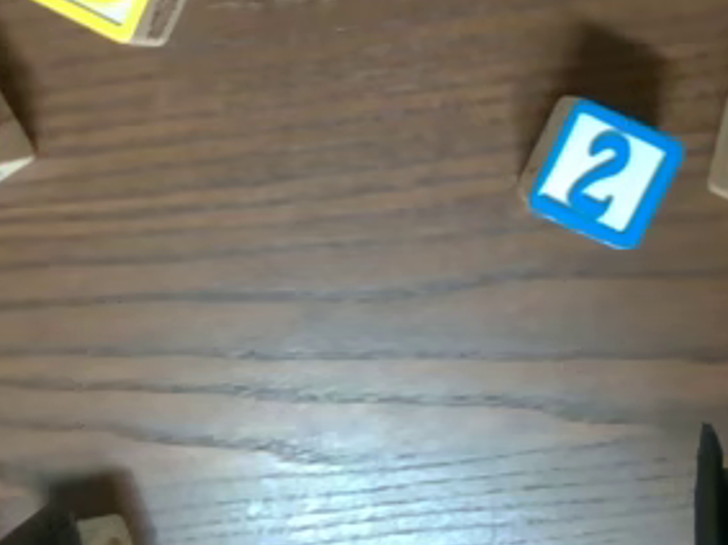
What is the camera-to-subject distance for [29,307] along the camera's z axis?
0.257m

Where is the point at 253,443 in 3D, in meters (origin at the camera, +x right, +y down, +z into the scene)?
(-0.034, 0.053, 0.262)

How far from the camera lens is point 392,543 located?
0.872 feet

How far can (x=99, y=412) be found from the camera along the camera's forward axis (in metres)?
0.263

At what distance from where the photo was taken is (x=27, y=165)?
9.70 inches

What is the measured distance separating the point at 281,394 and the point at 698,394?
0.125 meters

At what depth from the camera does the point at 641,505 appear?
256 mm

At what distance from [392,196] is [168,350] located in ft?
0.274

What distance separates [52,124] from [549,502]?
7.39 inches

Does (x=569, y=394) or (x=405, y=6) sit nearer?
(x=405, y=6)

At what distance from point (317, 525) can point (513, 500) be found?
0.204ft

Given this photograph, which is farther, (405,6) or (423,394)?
(423,394)

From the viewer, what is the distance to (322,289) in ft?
0.814

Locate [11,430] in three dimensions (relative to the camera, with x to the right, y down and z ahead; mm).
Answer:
(-112, 50, 267)

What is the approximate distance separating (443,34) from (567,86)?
37 mm

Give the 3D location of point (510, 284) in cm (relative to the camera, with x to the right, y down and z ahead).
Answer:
(4.3, 0.3, 24.3)

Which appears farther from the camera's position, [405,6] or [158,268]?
[158,268]

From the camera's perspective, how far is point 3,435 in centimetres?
26.8

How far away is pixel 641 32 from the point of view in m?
0.224

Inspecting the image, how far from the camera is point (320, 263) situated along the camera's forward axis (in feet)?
0.808

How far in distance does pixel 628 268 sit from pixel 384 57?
9.2cm
